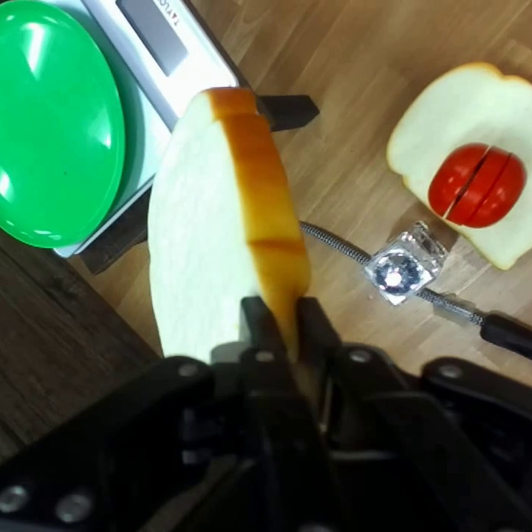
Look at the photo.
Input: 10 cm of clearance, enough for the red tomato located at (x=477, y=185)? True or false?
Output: True.
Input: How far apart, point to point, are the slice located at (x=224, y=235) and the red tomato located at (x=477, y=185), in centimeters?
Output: 25.3 cm.
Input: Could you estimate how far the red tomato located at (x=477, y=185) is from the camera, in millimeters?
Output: 358 mm.
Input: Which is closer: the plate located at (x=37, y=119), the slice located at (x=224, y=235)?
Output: The slice.
